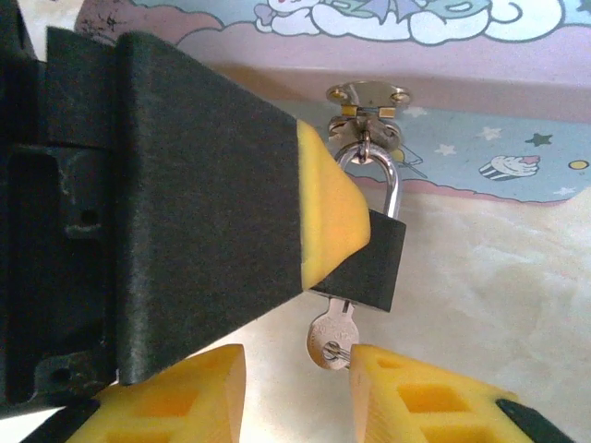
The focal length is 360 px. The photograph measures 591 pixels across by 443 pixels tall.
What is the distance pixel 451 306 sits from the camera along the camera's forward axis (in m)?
0.138

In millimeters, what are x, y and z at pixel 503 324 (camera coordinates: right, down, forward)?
(77, 37, 133)

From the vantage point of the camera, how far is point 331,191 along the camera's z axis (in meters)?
0.082

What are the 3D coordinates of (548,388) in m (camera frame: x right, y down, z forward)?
(0.088, 0.057, 0.125)

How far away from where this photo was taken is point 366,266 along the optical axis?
0.104 m

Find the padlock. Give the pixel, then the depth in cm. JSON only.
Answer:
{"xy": [374, 268], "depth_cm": 10.6}

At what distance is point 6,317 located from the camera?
5.3 cm

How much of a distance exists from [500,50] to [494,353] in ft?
0.333

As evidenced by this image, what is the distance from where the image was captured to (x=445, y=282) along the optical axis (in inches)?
5.53

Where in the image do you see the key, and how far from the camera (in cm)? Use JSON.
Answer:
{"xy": [331, 340], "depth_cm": 11.1}

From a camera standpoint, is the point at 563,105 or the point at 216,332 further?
the point at 563,105

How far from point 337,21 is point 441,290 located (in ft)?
0.333

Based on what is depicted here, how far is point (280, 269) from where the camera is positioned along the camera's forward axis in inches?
2.79

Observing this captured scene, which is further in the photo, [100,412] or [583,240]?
[583,240]

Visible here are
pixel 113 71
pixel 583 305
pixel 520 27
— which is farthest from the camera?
pixel 583 305

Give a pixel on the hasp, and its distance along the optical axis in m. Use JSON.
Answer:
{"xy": [369, 100], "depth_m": 0.100}

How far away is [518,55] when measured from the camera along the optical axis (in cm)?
8.6

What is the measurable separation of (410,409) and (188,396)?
44 millimetres

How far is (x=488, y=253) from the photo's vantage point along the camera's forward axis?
0.465ft

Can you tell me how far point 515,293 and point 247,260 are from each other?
117 millimetres
